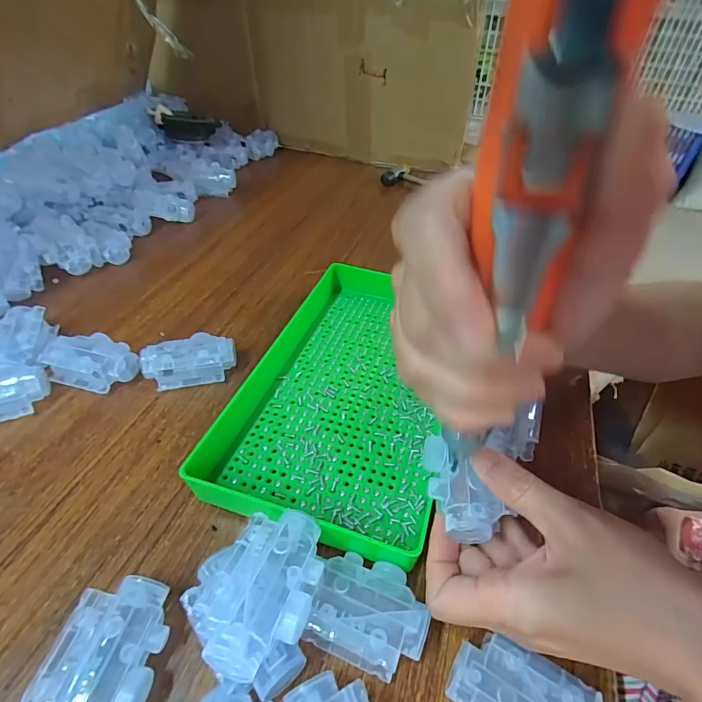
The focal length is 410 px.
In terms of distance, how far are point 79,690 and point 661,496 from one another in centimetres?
52.1

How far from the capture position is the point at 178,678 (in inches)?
8.37

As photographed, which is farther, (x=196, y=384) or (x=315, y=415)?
(x=196, y=384)

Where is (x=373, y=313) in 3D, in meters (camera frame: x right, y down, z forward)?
(0.022, -0.037, 0.394)

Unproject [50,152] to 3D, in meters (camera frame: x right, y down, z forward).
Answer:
(-0.362, -0.241, 0.515)

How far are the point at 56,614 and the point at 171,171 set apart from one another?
561 millimetres

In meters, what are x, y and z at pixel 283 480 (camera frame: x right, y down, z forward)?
(-0.043, 0.085, 0.274)

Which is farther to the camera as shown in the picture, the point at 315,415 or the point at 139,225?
the point at 139,225

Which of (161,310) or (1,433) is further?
(161,310)

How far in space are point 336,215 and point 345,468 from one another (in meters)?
0.381

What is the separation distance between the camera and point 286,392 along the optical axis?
12.82 inches

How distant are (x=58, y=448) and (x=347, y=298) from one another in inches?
10.21

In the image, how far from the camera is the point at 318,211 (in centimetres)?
56.3

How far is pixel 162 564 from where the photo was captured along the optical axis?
249 mm

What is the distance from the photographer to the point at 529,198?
0.315 ft

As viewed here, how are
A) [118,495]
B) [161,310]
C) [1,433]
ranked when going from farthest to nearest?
[161,310] > [1,433] > [118,495]

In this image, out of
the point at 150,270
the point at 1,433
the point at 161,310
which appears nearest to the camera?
the point at 1,433

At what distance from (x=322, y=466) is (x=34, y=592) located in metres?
0.169

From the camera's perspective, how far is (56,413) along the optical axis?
328 millimetres

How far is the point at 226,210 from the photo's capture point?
0.581m

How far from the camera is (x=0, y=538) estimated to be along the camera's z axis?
0.862 ft

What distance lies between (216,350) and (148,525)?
0.133 m

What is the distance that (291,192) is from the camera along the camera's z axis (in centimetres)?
61.5
